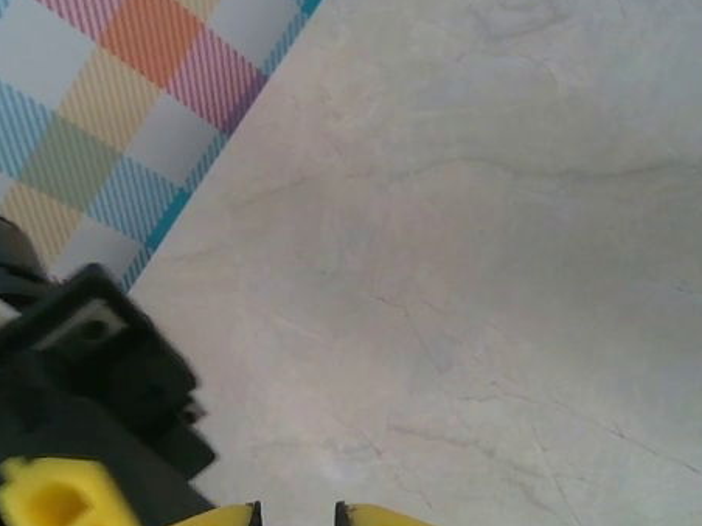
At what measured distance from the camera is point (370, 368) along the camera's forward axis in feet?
1.418

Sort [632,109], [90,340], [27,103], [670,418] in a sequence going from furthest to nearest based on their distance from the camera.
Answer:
[27,103] > [632,109] > [670,418] > [90,340]

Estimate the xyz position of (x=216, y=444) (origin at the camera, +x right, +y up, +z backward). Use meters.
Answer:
(-0.114, -0.155, -0.502)

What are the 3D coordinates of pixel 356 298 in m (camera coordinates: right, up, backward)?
(0.003, -0.028, -0.471)

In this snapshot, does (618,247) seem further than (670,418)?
Yes

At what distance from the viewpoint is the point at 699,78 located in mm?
372

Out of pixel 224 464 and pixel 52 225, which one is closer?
pixel 224 464

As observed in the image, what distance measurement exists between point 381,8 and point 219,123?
0.823 ft

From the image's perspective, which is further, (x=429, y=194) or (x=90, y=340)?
(x=429, y=194)

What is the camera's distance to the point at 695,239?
33.4 centimetres

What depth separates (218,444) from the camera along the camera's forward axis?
0.501m

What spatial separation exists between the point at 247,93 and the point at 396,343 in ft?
1.495

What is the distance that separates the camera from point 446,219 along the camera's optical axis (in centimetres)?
44.7

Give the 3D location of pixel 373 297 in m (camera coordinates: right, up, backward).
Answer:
(0.016, -0.026, -0.460)

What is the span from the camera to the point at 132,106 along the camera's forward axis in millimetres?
691

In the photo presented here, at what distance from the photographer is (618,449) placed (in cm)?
31.1

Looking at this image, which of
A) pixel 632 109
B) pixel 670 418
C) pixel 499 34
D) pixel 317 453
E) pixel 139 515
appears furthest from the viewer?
pixel 499 34

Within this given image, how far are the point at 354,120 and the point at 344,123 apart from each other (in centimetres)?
1.3

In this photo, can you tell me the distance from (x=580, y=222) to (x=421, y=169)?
14.1 centimetres

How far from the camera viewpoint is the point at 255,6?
72.4cm

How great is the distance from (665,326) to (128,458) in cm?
29.3

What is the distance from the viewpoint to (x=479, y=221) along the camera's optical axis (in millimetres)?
428

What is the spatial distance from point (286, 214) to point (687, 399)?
366 mm
